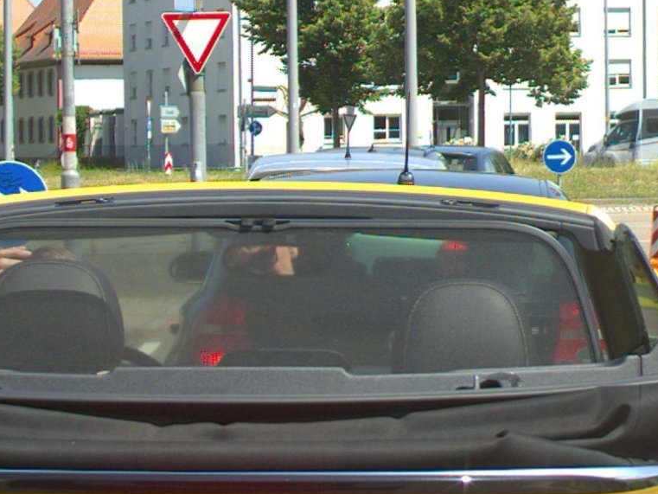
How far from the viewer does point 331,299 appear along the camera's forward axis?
15.3ft

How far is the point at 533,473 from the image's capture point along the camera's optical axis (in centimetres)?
369

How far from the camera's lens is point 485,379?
15.3 feet

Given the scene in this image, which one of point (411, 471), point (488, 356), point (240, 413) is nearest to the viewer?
point (411, 471)

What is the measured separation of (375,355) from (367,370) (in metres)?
0.04

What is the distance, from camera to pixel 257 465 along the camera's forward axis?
3723 mm

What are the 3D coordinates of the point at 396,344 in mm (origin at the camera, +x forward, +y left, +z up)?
(4645, -105, -152)

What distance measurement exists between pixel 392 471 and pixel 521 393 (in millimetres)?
966

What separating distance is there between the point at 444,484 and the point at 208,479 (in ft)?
1.02

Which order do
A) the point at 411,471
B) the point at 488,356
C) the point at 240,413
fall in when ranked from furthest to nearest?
the point at 488,356 > the point at 240,413 > the point at 411,471

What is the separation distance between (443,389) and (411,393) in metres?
0.05

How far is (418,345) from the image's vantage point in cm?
465

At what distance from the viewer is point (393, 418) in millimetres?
3822

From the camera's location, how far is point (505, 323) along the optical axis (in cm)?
462

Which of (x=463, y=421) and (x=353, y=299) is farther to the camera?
(x=353, y=299)

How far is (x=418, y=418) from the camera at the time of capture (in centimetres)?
381

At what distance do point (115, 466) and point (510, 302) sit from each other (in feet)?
3.56

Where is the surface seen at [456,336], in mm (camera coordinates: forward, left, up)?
(4654, -201, -141)

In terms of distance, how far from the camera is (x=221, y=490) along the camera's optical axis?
369 cm

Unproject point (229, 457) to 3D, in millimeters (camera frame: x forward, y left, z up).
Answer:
(3752, 126, -263)

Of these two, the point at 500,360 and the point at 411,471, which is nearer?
the point at 411,471

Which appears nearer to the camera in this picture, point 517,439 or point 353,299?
point 517,439

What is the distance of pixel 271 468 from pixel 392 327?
0.98m
